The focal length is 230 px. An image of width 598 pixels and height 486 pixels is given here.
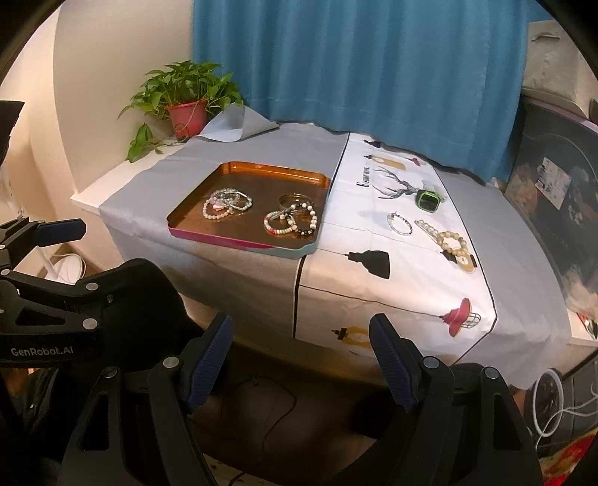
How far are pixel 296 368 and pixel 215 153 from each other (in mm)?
703

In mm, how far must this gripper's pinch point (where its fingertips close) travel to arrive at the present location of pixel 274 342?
521

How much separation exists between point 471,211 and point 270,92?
788 millimetres

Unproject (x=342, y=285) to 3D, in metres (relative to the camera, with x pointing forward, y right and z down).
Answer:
(0.297, 0.056, 0.043)

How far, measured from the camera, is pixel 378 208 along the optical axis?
42.4 cm

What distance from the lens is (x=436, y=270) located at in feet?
1.038

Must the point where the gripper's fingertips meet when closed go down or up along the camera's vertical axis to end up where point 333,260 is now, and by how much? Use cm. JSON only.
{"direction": "up", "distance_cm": 2.6}

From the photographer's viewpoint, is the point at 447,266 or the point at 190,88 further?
the point at 190,88

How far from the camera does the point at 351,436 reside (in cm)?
52.2

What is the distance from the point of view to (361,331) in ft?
1.113

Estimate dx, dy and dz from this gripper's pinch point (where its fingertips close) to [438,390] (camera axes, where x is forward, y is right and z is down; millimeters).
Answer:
(-74, 45, 9)

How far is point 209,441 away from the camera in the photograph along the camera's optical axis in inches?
18.96

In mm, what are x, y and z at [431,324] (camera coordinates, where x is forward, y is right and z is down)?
(284, 192, 105)

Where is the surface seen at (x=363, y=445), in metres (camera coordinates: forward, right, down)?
(0.500, 0.196, 0.587)

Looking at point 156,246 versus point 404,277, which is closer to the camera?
point 404,277

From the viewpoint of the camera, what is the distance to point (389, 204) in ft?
1.442

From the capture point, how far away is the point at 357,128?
2.450 feet

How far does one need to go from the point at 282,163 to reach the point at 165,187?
0.290 meters

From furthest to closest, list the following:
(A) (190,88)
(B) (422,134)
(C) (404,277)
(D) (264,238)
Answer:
(B) (422,134) → (A) (190,88) → (D) (264,238) → (C) (404,277)

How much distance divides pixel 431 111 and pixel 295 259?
0.692m

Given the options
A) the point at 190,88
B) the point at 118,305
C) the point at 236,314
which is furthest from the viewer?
the point at 190,88

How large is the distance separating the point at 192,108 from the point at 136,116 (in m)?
0.220

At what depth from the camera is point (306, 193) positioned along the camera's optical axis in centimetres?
44.0

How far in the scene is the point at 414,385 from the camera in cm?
6.2

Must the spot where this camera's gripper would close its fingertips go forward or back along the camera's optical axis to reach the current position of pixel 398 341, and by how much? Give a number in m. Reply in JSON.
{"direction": "back", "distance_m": 0.045}

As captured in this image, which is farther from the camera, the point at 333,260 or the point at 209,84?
the point at 209,84

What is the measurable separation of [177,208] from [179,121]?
0.477 meters
